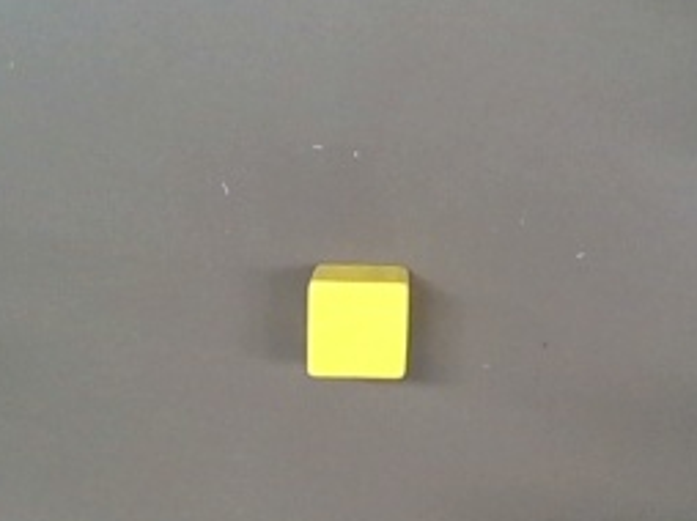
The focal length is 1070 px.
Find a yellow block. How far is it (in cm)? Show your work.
Location: (360, 303)
Endpoints: (358, 264), (358, 377)
Size in the image = 377 - 264 = 113 px
Physical size ≈ 5.8 cm
Distance = focal length · physical size / size in the image = 1070 · 5.8 / 113 = 54.9 cm
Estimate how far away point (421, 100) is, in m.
0.558
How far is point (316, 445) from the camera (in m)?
0.595
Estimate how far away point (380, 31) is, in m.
0.551
